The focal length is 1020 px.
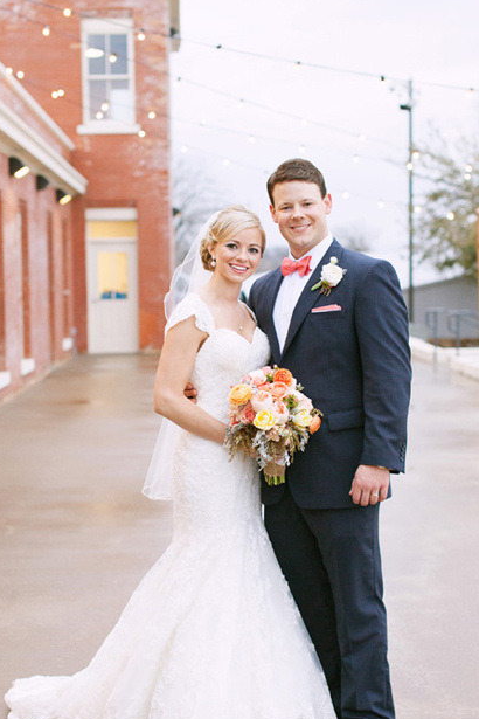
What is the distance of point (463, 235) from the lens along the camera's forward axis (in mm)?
29581

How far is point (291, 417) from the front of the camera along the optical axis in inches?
127

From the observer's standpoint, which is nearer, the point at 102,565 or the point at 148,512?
the point at 102,565

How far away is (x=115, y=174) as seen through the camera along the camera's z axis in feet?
68.4

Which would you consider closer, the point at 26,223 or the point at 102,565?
the point at 102,565

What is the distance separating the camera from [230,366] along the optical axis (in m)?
3.49

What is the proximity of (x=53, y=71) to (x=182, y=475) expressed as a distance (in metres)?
18.4

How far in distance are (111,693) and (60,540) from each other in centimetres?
291

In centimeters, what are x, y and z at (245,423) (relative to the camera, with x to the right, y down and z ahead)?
(2, 21, 329)

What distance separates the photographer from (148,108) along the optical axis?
2069 centimetres

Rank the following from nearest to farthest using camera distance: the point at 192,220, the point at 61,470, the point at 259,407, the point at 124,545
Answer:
1. the point at 259,407
2. the point at 124,545
3. the point at 61,470
4. the point at 192,220

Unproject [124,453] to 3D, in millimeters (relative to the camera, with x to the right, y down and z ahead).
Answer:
(-1077, 875, 9511)

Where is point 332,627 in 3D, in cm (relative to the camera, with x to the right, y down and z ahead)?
(33, 95, 363)

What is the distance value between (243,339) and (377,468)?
646 millimetres

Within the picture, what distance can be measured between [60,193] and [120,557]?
47.5 ft

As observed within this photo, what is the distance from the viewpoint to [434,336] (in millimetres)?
24982

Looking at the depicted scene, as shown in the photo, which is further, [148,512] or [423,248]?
[423,248]

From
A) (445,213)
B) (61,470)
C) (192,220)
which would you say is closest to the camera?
(61,470)

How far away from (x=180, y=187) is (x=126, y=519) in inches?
1854

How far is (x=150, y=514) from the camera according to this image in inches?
276

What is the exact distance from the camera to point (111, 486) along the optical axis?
7.97 m

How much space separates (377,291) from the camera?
3.33 meters

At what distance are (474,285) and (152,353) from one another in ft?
42.0
